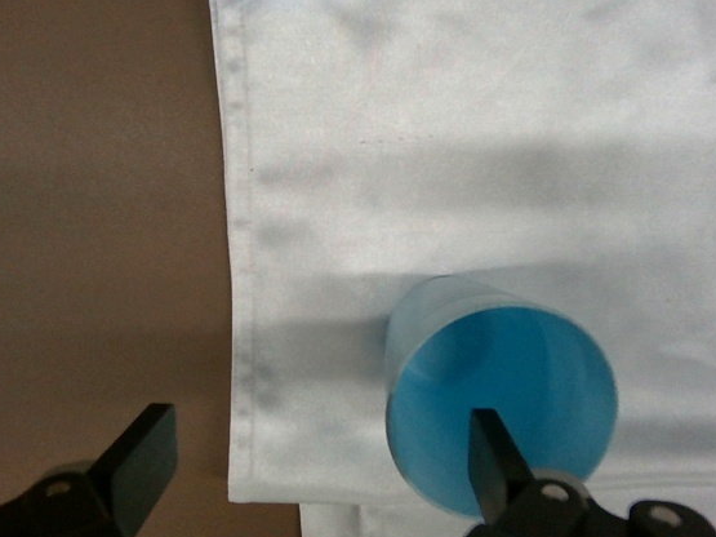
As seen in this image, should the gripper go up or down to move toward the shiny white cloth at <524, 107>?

up

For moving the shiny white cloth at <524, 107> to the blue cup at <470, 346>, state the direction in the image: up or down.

down

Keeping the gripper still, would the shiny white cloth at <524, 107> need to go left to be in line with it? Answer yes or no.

yes

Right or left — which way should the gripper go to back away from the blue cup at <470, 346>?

left

